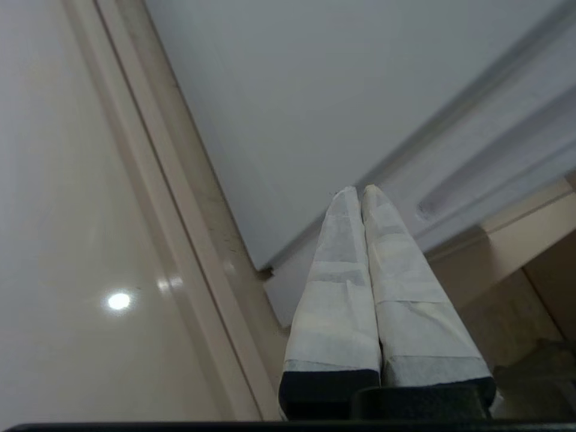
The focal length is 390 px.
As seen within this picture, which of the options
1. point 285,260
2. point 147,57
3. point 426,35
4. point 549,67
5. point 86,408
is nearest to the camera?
point 549,67

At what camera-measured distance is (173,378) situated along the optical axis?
0.276 metres

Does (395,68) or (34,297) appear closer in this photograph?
(395,68)

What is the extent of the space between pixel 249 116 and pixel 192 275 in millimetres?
128

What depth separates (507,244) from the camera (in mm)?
556

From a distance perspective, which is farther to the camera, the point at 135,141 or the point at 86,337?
the point at 135,141

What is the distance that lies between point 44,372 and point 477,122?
0.282 m

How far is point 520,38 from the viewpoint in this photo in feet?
0.459

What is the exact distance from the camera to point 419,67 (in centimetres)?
17.9

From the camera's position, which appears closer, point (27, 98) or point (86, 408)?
point (86, 408)

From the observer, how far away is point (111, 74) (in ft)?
1.166

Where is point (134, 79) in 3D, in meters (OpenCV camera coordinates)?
(-0.136, -0.122, 0.365)

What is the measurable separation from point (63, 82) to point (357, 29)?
0.898 feet

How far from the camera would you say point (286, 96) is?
267 millimetres

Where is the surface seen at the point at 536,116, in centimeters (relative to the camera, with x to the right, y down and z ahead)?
(9.6, -3.9, 14.2)

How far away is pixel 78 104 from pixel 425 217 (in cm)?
30.9

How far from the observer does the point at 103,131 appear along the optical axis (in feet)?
1.140

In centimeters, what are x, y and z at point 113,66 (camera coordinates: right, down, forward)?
(-15.2, -13.2, 36.2)

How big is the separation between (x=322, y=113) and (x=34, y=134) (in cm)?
23.2

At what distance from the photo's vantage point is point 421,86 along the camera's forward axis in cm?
18.0

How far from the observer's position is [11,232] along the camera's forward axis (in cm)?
28.2

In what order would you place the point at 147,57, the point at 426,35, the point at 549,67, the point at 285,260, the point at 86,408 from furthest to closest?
the point at 147,57 > the point at 285,260 > the point at 86,408 > the point at 426,35 > the point at 549,67

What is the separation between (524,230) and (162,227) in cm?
56.6
